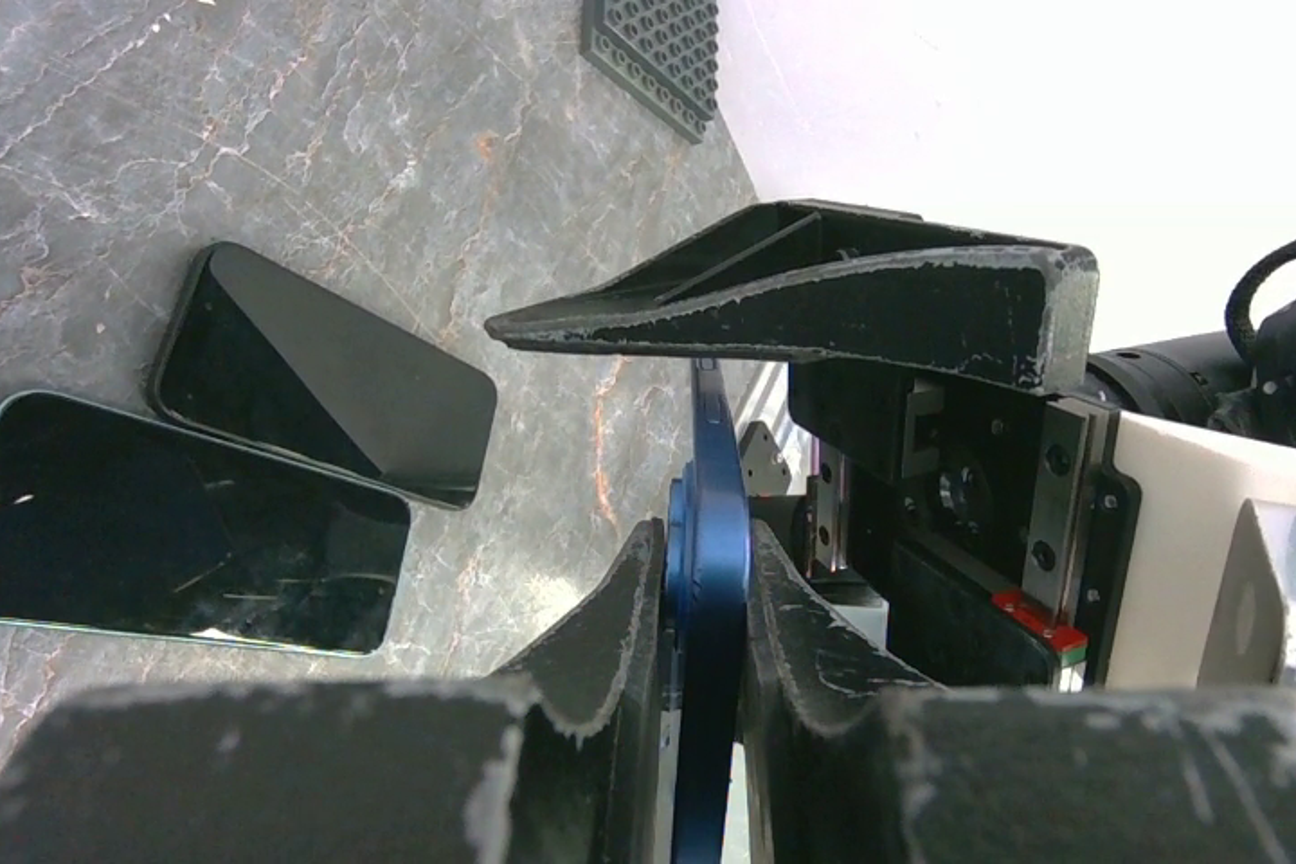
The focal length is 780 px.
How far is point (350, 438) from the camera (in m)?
0.329
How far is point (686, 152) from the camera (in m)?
0.583
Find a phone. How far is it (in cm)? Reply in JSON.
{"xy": [141, 530], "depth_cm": 26.1}
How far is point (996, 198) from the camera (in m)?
0.647
